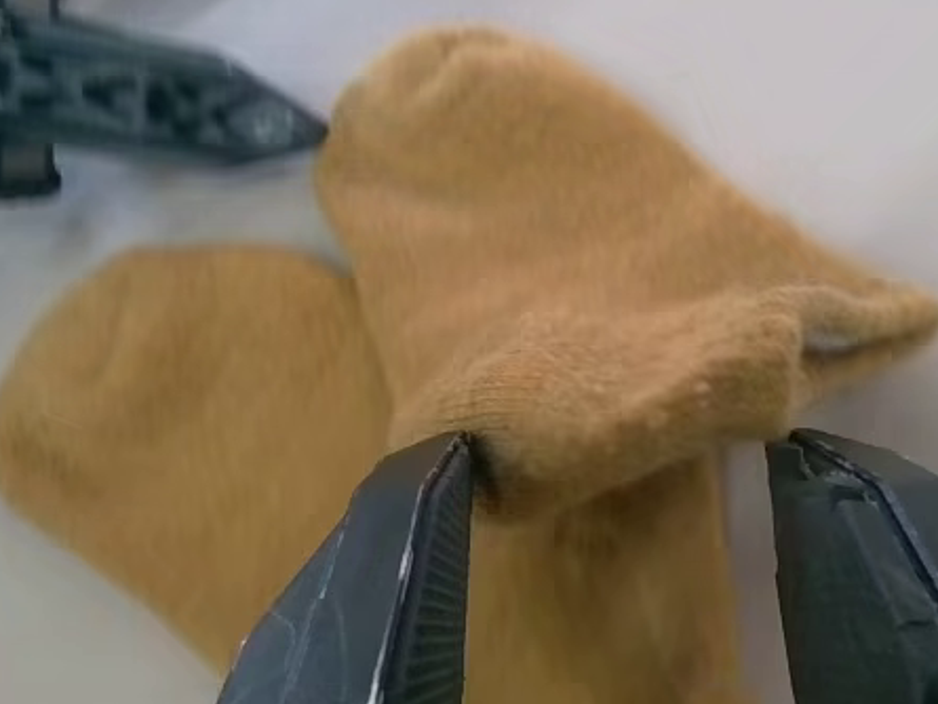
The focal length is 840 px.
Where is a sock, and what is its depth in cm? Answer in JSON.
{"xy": [186, 416], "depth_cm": 15.9}
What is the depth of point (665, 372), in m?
0.088
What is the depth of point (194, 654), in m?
0.144
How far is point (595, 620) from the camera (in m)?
0.106
